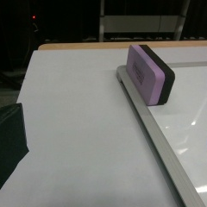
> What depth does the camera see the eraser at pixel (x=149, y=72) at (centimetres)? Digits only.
25
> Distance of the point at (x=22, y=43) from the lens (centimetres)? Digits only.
134
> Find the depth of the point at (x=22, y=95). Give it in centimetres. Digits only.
29
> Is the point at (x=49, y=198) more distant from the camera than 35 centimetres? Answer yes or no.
no
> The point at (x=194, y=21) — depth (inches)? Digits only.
88
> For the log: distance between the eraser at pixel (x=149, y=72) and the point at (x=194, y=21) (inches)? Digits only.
95
